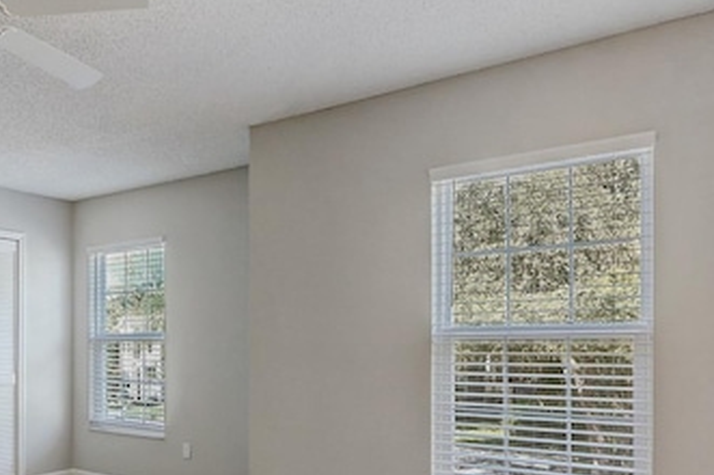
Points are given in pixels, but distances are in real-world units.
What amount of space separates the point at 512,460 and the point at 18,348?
13.9 ft

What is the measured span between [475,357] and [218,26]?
1.88 m

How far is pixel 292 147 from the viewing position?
4153mm

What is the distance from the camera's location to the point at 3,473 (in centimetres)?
539

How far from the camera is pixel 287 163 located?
4159 millimetres

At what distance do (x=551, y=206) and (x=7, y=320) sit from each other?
4.44 m

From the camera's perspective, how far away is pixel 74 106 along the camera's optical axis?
3.84 metres

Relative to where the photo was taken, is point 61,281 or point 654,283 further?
point 61,281

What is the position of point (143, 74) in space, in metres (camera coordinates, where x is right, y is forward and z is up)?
(-1.04, 3.45, 0.78)

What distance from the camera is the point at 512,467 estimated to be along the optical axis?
129 inches

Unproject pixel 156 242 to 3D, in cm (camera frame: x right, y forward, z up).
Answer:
(-164, 569, -4)

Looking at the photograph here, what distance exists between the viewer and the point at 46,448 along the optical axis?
18.9 feet

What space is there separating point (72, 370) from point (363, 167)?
3.77m

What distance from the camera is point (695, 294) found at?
118 inches

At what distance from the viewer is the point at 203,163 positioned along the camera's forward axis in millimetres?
5147

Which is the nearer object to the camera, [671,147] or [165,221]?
[671,147]

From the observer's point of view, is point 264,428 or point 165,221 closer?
point 264,428

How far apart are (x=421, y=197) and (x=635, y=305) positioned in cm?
109

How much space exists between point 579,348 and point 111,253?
166 inches

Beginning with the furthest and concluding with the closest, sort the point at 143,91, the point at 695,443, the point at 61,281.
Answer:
the point at 61,281, the point at 143,91, the point at 695,443

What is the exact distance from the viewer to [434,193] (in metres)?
3.65

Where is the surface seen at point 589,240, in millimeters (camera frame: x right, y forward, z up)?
(975, 3264, -29)

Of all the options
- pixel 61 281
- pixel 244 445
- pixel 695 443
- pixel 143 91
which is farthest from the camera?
pixel 61 281
